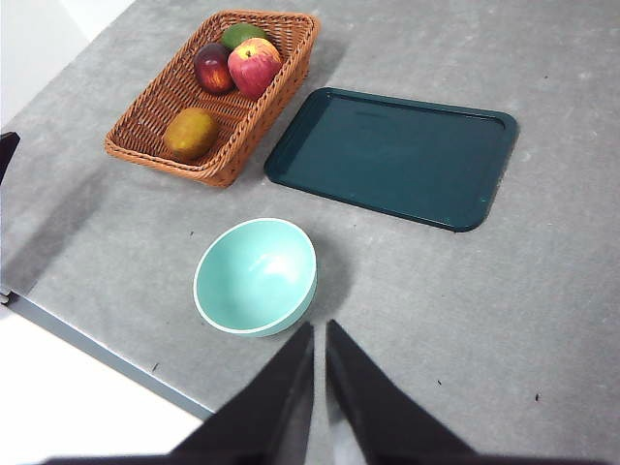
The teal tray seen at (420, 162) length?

11 inches

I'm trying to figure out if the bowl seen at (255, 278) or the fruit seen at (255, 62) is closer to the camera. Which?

the bowl

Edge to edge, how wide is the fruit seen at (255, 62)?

3 inches

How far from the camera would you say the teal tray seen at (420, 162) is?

19 inches

